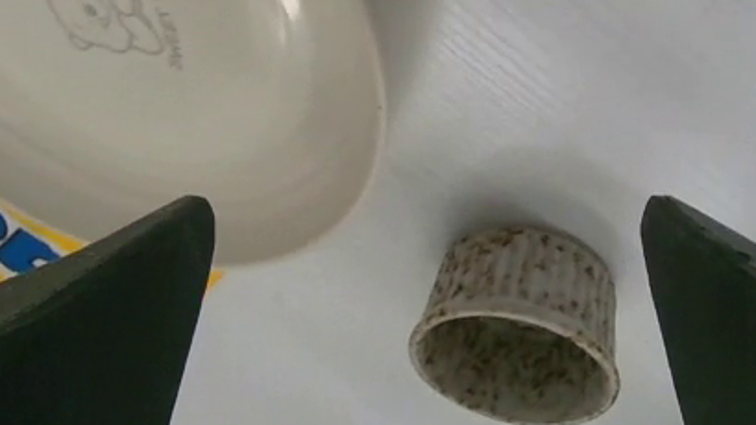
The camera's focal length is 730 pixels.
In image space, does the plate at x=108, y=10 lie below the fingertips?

No.

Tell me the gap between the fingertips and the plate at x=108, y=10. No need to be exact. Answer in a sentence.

The gap between the jaw tips and the plate is about 6 inches.

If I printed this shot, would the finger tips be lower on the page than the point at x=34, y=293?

No.

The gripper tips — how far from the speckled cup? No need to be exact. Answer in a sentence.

The speckled cup sits 6 inches from the gripper's fingertips.

